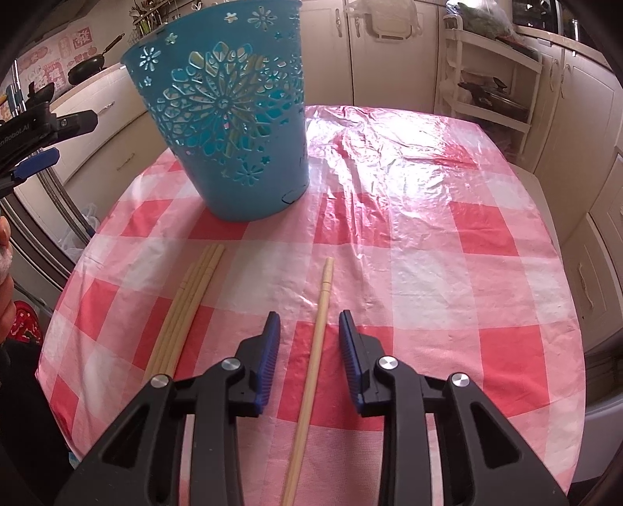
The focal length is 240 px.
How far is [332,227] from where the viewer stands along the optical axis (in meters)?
0.172

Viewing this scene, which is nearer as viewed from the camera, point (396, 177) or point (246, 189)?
point (246, 189)

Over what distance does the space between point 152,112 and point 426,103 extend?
1.102m

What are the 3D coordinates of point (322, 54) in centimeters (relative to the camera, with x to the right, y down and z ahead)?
(4.8, -86.9, 73.0)

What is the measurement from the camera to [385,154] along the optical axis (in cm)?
22.3

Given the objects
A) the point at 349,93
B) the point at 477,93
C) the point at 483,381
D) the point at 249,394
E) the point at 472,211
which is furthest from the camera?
the point at 349,93

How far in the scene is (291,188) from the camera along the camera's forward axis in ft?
0.592

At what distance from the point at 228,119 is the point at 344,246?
0.110 m

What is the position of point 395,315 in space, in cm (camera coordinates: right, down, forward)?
(4.8, 3.1, 12.7)

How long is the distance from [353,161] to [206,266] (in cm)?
16.7

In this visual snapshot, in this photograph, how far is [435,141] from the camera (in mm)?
236

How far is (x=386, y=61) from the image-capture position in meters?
0.690

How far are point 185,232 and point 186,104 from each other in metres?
0.119

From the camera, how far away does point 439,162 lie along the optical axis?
0.688 feet

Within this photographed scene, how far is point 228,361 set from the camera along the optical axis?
0.265 ft

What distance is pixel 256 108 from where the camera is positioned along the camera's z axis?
116mm

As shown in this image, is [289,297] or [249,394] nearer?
[249,394]

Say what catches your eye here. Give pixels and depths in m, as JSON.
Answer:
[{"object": "single chopstick", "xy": [317, 335], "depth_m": 0.126}, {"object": "desk", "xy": [428, 234], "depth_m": 0.158}]
